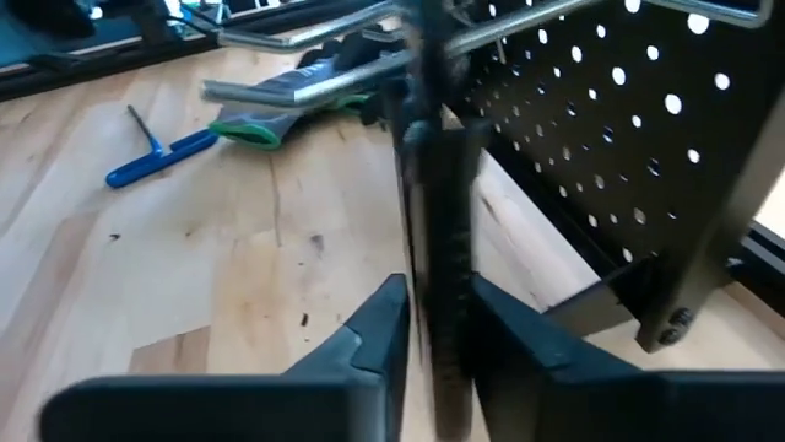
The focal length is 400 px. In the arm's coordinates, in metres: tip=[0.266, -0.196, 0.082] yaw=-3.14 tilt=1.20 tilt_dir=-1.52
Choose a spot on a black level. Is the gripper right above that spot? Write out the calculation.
Black level: at (432, 246)
Spot straight below the gripper: (438, 290)
Gap right in the image ≈ -0.001 m
Gap up in the image ≈ -0.016 m (measured parallel to the ground, though from here the point appears above the landing spot)
Image right, in the arm's axes = (cos(yaw), sin(yaw)) = (cos(-3.14), sin(-3.14)) = (-1.000, -0.002)
Image up, in the arm's axes = (-sin(yaw), cos(yaw)) = (0.002, -1.000)
Move = gap right · image right + gap up · image up = -0.001 · (-1.000, -0.002) + (-0.016) · (0.002, -1.000) = (0.001, 0.016) m
Target = tip + move = (0.266, -0.196) + (0.001, 0.016) = (0.267, -0.180) m
Length of the move = √(0.001² + 0.016²) = 0.016 m
Lined up (within 0.02 m)? 0.016 < 0.02, so yes
